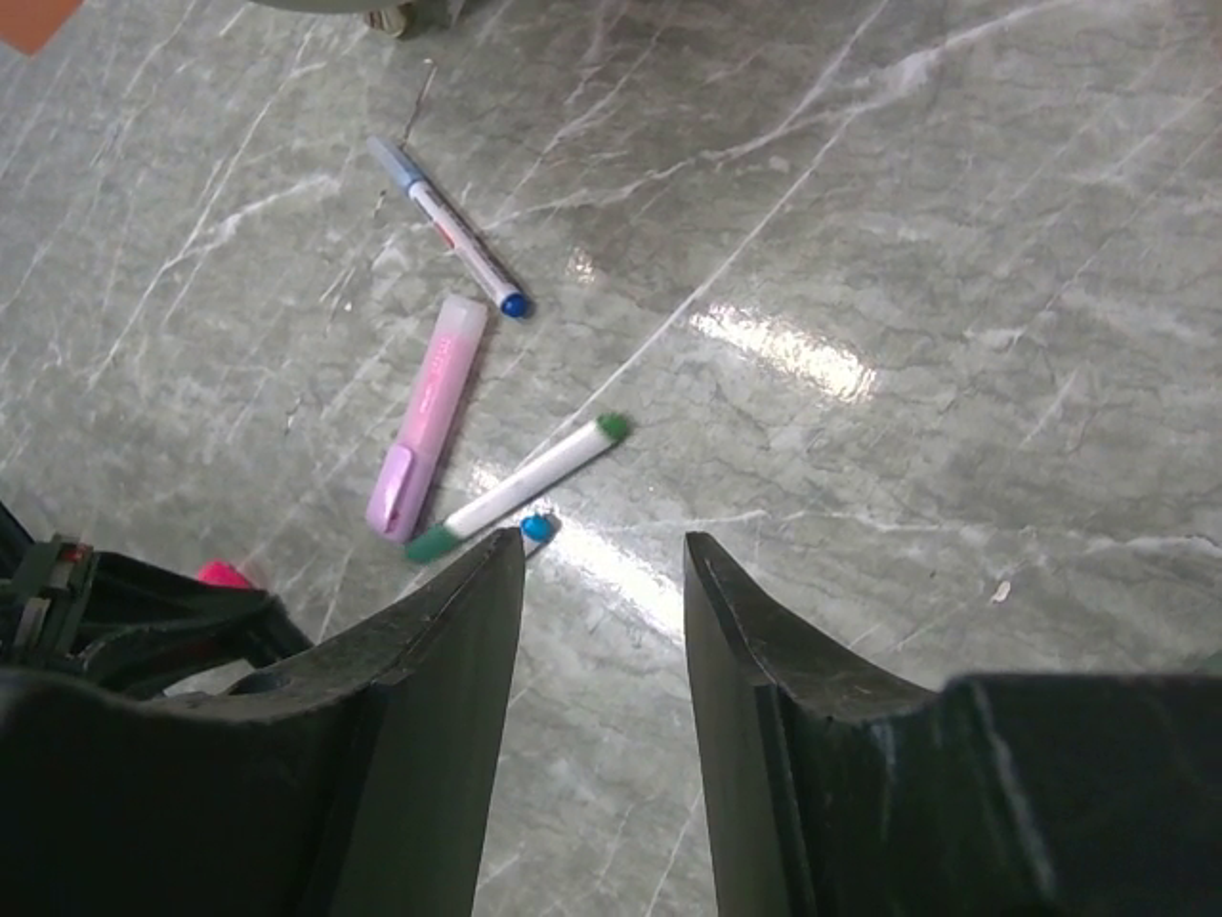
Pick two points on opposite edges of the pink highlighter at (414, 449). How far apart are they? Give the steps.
Actual span ≈ 11.4 cm
Opposite edges: (383, 536), (468, 300)
Span in the image = √((468 - 383)² + (536 - 300)²) = 251 px
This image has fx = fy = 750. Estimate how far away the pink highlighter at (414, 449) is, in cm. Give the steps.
Distance = focal length × actual span / span in the image = 750 × 11.4 / 251 = 34.1 cm
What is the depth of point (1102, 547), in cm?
23.0
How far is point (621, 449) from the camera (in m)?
0.310
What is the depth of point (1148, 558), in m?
0.224
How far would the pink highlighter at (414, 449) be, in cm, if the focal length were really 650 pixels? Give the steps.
Distance = focal length × actual span / span in the image = 650 × 11.4 / 251 = 29.5 cm
